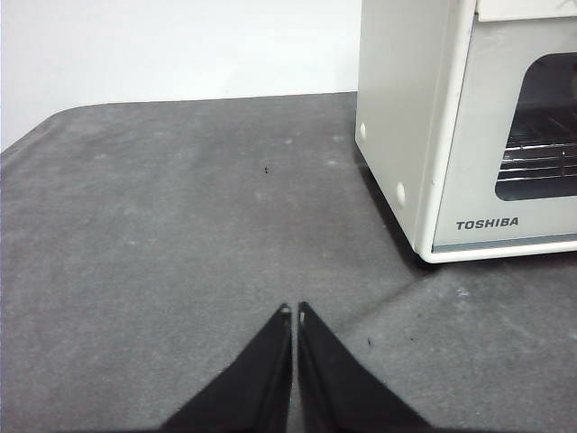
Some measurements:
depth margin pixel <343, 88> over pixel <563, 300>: 16.5 in
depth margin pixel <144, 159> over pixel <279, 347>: 16.2 in
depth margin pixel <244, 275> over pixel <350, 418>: 9.8 in
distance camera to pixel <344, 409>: 2.7 in
